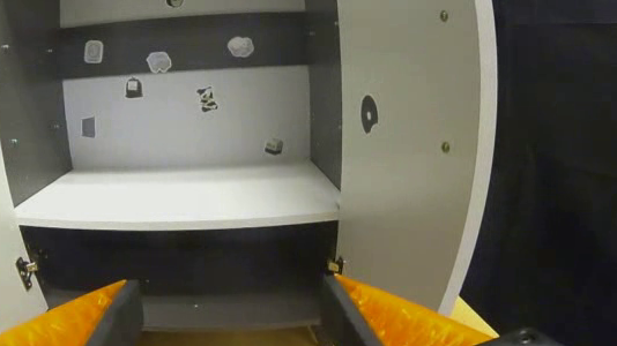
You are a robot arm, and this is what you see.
Range to the point at (478, 296) in centimeters? Just the number.
Answer: 99
Guess how far the point at (173, 241) is from the lens. (in centimeters) Just the number.
Answer: 72
Estimate depth: the point at (455, 172). (in centimeters) Just the number.
Answer: 24
At what distance from the camera does the point at (305, 308) appear in centimeters? Just the number.
Answer: 57
